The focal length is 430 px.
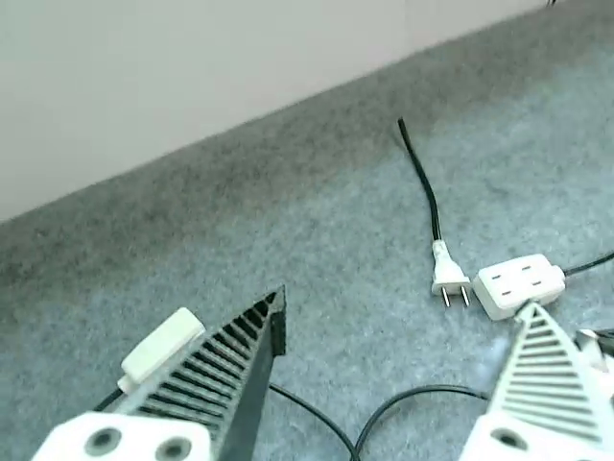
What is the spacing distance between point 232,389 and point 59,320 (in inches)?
10.22

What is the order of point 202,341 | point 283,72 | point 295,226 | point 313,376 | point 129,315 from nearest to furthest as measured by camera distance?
point 202,341 < point 313,376 < point 129,315 < point 295,226 < point 283,72

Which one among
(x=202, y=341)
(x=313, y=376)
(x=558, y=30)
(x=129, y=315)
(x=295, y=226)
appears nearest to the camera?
(x=202, y=341)

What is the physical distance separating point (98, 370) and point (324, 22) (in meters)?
0.329

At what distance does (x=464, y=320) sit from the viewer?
28.5 centimetres

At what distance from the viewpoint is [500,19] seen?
1.649 feet

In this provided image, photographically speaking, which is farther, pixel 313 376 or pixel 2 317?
pixel 2 317

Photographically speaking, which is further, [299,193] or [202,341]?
[299,193]

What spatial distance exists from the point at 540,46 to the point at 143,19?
15.97 inches

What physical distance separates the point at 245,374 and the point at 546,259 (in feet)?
0.848

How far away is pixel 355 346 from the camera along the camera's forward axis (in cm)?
27.7

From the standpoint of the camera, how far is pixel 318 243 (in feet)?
1.075

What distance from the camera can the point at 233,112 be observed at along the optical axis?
40.2 centimetres

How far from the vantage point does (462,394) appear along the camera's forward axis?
0.843ft

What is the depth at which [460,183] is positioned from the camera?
356 millimetres

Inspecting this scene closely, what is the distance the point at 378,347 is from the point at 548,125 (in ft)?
0.880

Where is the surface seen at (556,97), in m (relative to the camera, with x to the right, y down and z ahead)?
(0.239, -0.127, 0.415)

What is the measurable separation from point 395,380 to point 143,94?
0.284 metres

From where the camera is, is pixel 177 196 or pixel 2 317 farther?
pixel 177 196

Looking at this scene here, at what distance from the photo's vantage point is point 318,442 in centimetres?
24.4

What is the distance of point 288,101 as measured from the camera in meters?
0.424

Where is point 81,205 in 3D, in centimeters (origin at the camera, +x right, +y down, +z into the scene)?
(-18.8, -2.2, 36.3)

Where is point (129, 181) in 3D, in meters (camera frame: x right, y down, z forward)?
(-0.153, -0.042, 0.376)
